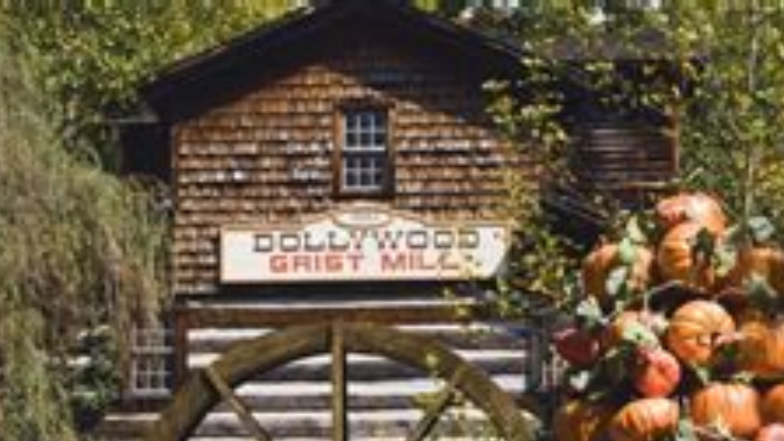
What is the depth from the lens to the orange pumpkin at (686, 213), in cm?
1154.7
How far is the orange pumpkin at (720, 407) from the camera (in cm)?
1103.9
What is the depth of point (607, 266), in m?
11.406
